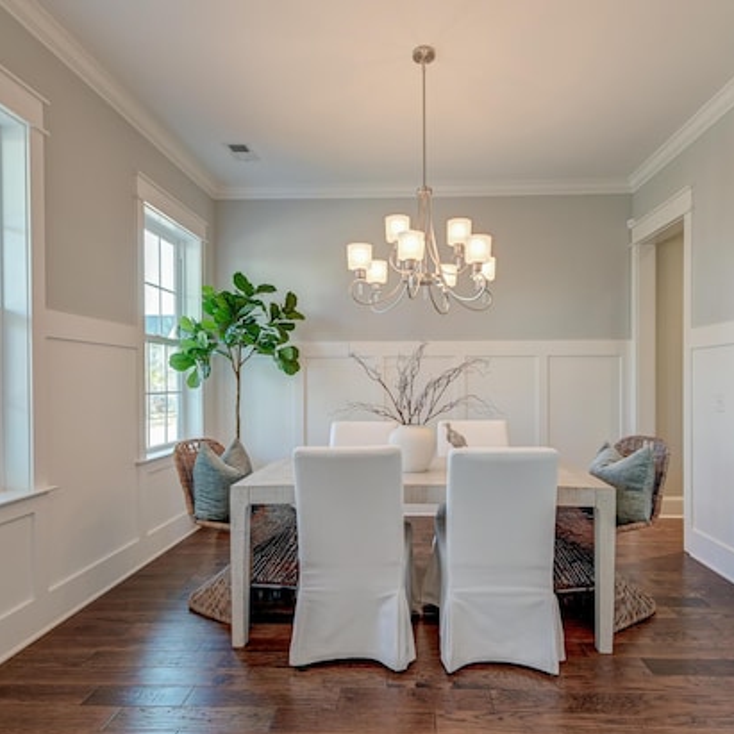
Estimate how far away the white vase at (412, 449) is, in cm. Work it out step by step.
Endpoints: (412, 425), (412, 473)
Actual span ≈ 24.5 cm
Span in the image = 473 - 425 = 48 px
Focal length ≈ 540 px
Depth = focal length × actual span / span in the image = 540 × 24.5 / 48 = 275.6 cm
